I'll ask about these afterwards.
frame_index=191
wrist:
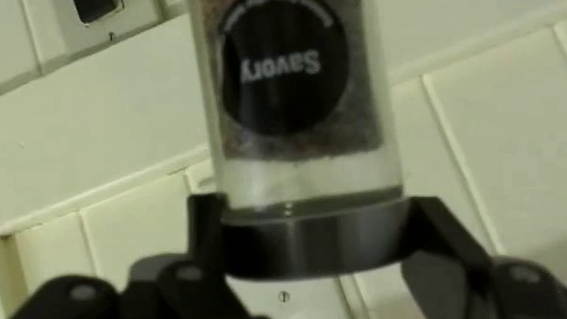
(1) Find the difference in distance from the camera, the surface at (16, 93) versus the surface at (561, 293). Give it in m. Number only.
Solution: 0.37
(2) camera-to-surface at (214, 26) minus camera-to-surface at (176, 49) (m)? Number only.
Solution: -0.33
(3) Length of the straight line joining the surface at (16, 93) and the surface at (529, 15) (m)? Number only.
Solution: 0.35
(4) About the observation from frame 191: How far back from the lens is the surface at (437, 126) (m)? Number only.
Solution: 0.46
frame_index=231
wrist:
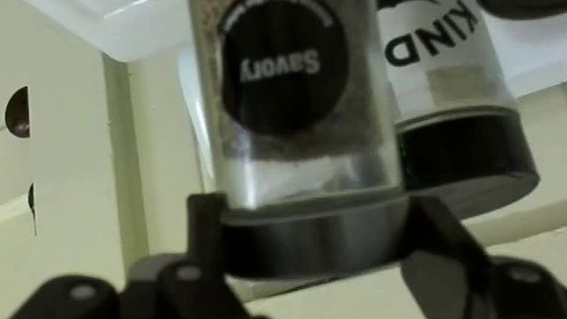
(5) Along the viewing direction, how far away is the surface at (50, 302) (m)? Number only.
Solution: 0.11
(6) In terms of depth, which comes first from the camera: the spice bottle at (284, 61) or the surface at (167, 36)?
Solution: spice bottle at (284, 61)
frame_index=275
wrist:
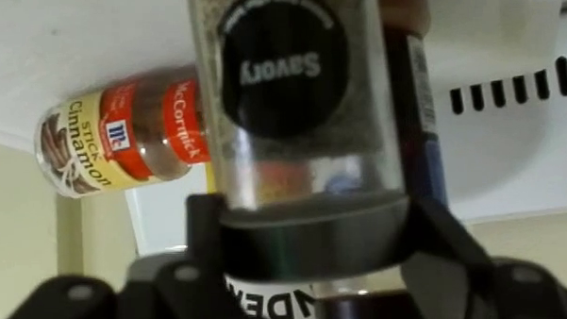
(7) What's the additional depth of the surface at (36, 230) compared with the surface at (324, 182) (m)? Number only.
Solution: 0.43
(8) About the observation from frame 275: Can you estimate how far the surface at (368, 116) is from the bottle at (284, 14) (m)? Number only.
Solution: 0.03
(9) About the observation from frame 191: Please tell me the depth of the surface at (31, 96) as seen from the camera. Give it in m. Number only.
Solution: 0.49
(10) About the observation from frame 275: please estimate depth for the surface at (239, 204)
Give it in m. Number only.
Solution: 0.15
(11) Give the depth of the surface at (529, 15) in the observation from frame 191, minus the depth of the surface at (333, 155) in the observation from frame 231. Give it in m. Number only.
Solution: 0.30
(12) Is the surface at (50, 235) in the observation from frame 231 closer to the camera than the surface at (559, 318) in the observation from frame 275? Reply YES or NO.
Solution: NO.
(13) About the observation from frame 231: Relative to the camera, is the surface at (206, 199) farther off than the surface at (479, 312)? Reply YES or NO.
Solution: YES.
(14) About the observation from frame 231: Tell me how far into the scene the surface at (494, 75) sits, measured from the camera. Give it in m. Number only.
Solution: 0.26
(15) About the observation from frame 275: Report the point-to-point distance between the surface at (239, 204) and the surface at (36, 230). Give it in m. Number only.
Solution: 0.48
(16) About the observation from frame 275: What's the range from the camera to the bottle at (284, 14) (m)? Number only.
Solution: 0.15
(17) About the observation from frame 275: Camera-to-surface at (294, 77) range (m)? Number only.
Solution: 0.15
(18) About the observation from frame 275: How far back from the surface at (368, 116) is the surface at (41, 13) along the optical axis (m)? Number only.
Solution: 0.07
